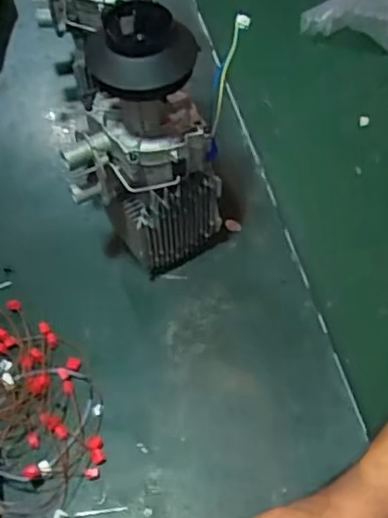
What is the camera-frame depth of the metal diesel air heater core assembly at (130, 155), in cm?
73.1
